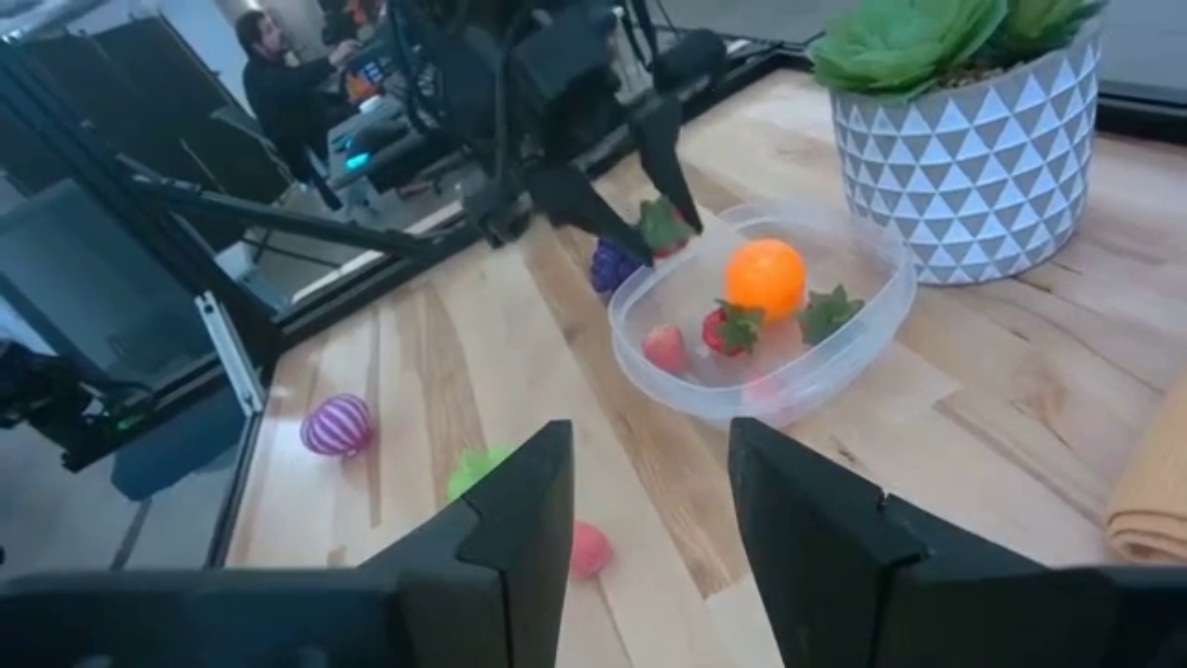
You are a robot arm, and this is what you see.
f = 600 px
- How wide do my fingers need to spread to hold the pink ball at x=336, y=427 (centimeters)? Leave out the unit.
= 5.3
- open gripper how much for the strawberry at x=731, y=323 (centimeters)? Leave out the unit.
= 3.6
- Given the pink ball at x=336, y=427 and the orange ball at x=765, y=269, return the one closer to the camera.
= orange ball
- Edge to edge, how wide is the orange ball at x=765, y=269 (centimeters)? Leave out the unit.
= 5.1
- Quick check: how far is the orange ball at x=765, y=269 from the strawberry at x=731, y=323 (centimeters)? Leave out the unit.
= 4.1
